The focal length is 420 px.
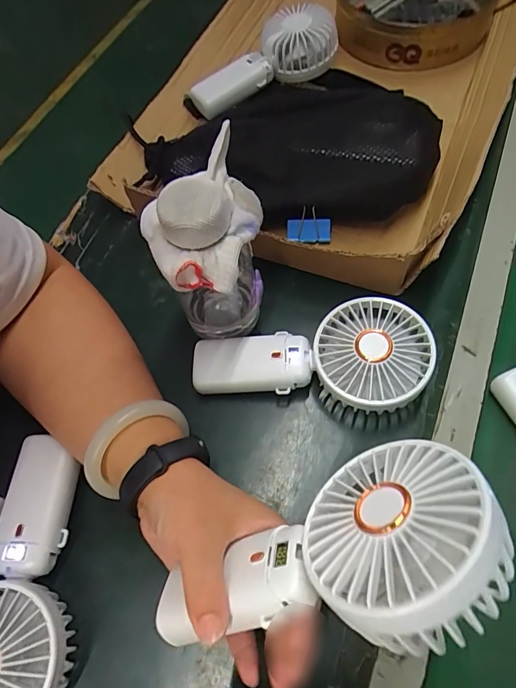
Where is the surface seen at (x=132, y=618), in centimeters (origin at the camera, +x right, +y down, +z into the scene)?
(-8.5, 18.7, 29.3)

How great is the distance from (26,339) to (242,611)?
8.88 inches

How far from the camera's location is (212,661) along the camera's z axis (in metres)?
0.280

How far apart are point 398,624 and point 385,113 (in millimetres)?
400

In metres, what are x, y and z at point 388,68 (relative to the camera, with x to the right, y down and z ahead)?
(0.154, -0.328, 0.496)

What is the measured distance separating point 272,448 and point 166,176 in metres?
0.291

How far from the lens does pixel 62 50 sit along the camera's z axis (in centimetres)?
147.0

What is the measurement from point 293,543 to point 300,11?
515 millimetres

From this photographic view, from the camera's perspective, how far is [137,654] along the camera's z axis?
28.4cm

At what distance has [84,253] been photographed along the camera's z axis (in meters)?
0.425

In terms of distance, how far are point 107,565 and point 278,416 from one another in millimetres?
165

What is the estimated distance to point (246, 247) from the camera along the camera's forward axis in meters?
0.319

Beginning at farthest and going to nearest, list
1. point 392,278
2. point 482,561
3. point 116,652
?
1. point 392,278
2. point 116,652
3. point 482,561

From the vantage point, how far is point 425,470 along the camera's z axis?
0.645ft

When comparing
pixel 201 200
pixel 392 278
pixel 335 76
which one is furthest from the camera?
pixel 335 76

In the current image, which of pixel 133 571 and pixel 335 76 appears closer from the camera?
pixel 133 571

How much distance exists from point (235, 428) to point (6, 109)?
5.364 feet

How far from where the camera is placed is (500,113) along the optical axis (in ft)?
1.344

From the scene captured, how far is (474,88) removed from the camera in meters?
0.513

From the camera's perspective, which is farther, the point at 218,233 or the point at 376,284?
the point at 376,284

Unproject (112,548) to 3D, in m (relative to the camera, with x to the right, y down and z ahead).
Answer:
(-0.107, 0.150, 0.315)

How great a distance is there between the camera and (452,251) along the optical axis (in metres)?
0.396
